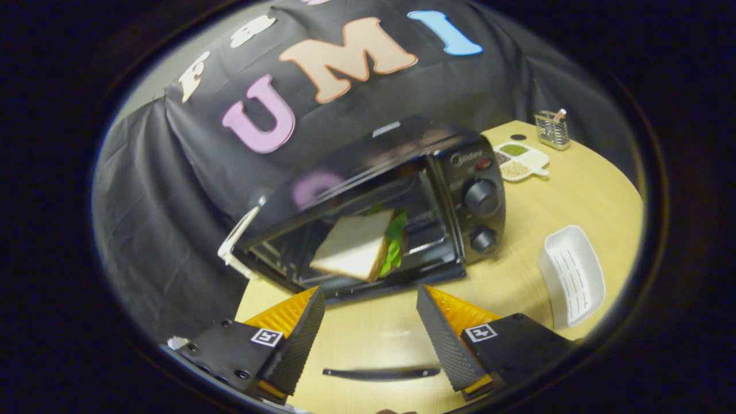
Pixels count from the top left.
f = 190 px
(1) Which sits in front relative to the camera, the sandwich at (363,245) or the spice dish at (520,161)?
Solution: The sandwich
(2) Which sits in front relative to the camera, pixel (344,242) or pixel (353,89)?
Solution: Pixel (344,242)
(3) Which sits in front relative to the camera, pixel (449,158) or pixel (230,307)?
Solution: Pixel (449,158)
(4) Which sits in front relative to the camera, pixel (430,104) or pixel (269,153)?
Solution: Pixel (430,104)
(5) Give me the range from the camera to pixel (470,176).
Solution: 14.2cm
